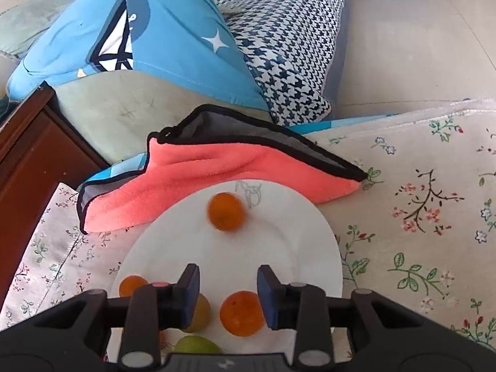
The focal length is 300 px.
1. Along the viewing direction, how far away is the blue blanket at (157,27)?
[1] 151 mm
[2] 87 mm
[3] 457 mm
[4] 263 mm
[4] 263 mm
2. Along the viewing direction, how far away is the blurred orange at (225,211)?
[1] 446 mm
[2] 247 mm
[2] 247 mm
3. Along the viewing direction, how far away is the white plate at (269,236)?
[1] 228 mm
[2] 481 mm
[1] 228 mm
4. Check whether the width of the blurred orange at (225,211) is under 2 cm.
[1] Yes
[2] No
[2] No
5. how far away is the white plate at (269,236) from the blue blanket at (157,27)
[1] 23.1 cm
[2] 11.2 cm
[1] 23.1 cm
